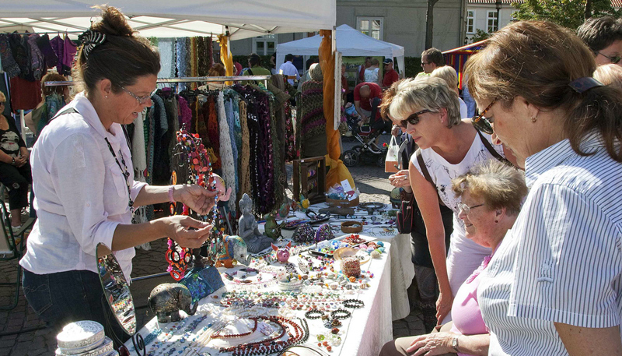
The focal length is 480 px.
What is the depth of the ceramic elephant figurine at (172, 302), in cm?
191.5
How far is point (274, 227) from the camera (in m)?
3.186
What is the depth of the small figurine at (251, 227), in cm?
298.8
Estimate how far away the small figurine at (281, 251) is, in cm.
271.3
